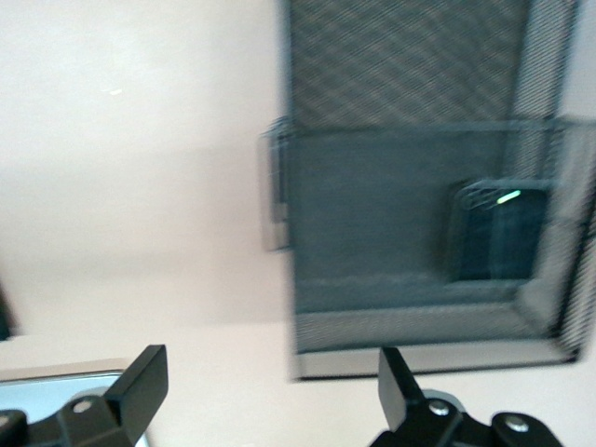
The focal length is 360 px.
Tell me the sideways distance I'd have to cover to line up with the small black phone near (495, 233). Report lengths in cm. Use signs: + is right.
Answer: +16.0
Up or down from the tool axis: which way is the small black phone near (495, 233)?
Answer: up
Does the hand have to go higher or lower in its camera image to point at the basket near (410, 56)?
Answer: up
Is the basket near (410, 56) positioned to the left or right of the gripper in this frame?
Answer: right
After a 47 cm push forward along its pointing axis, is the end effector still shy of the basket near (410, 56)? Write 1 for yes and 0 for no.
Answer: 0
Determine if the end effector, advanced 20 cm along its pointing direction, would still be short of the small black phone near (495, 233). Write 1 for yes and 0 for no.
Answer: 0
